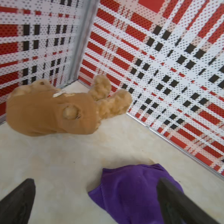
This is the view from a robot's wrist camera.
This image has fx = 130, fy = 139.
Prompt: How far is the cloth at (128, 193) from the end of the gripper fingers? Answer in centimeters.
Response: 19.6

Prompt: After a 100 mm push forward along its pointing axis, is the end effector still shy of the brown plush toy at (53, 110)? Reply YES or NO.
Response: YES

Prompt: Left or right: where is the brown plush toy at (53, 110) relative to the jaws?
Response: left

